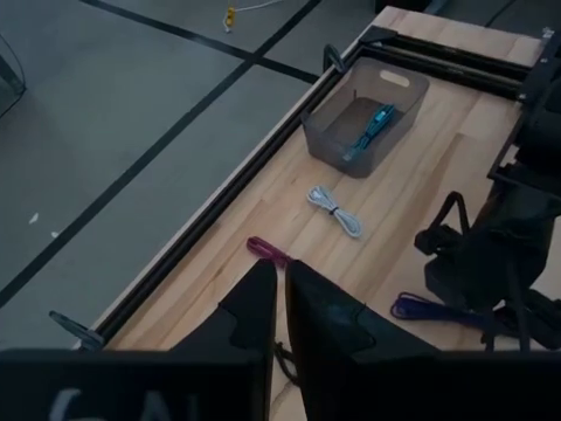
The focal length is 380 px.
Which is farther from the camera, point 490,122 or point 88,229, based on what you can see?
point 88,229

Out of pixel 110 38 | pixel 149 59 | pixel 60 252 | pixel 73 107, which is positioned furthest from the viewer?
pixel 110 38

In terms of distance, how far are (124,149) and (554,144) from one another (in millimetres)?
1985

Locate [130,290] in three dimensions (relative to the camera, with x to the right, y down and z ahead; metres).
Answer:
(-0.232, 0.124, 0.565)

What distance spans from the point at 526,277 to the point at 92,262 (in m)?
1.658

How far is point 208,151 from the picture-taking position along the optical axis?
75.12 inches

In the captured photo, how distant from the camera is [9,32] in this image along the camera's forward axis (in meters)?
2.805

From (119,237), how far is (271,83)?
1.187 metres

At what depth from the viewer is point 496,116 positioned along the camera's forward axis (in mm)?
698

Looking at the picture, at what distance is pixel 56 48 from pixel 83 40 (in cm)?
20.3

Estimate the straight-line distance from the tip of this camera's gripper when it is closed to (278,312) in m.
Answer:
0.448

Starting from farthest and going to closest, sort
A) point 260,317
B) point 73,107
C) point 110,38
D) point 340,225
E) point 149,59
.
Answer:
point 110,38, point 149,59, point 73,107, point 340,225, point 260,317

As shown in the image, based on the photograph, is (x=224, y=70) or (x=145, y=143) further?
(x=224, y=70)

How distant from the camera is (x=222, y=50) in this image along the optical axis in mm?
2377

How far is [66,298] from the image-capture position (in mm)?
1525

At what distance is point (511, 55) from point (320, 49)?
1663mm

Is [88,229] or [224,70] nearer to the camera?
[88,229]

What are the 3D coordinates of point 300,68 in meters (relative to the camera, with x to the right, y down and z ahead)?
(0.113, -0.821, 2.211)

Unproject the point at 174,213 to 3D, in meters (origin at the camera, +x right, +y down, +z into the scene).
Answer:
(-0.489, 0.014, 1.711)

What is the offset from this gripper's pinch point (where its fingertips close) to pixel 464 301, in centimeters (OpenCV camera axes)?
(18.0, 7.0, 27.7)

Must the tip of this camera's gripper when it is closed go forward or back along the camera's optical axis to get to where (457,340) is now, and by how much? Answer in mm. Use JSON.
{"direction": "forward", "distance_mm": 390}

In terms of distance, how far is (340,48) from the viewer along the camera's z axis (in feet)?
7.444

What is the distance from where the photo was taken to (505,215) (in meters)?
0.321

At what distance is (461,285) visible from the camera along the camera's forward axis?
382 millimetres

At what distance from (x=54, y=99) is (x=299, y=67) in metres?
1.552

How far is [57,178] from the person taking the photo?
191.2 cm

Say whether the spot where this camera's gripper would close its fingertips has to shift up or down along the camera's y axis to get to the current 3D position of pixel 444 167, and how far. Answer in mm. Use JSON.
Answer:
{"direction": "up", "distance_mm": 91}
